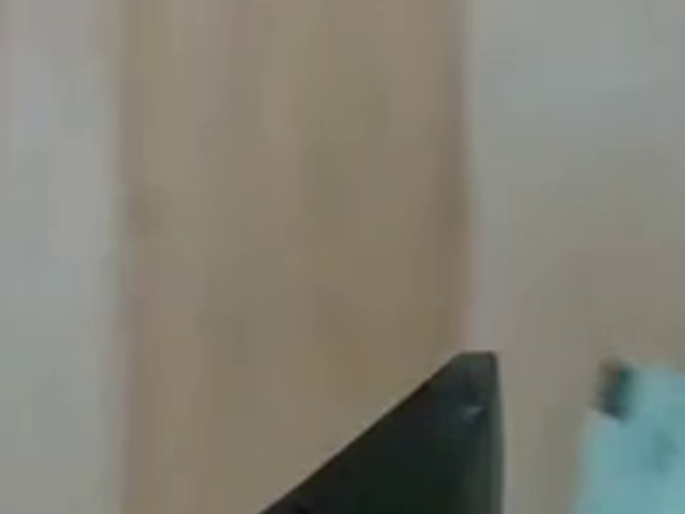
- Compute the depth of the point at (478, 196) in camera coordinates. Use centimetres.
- Around 14.0 cm.
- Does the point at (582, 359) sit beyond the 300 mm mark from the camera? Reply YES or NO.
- NO
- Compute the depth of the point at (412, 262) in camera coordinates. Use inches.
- About 5.6 in.
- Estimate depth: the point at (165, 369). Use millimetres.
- Close to 147 mm.
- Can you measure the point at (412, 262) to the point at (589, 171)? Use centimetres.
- Around 2.5 cm, point to point.
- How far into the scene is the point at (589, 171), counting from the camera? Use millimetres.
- That's 138 mm.
